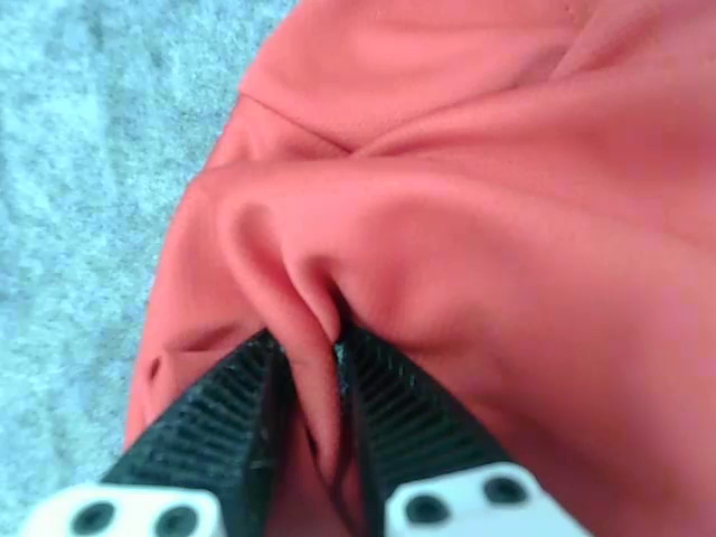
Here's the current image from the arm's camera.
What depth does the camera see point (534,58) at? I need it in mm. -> 117 mm
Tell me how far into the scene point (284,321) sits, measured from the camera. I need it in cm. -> 12.2 cm
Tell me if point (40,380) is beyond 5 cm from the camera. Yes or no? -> yes
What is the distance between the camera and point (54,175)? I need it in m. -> 0.126 m
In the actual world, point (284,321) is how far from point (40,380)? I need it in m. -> 0.068 m
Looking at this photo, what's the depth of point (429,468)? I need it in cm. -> 8.4 cm
